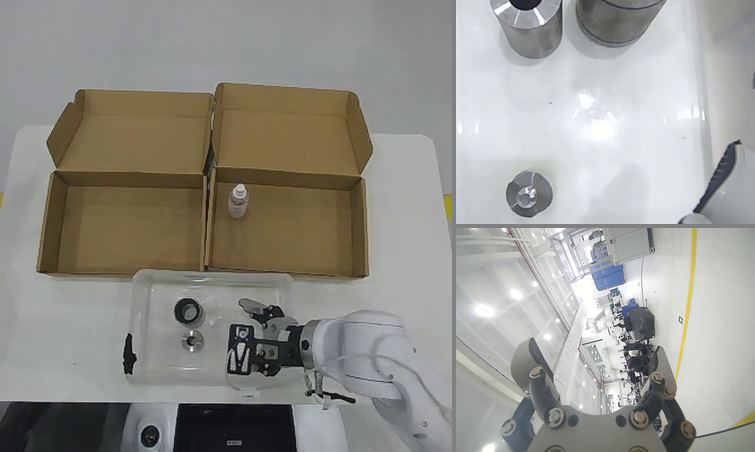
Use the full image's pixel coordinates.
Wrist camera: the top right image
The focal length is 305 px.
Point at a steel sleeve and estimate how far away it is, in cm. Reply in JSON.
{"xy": [528, 8], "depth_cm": 16.9}
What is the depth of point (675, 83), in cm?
20.5
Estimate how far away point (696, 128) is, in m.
0.205
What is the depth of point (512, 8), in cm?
15.4
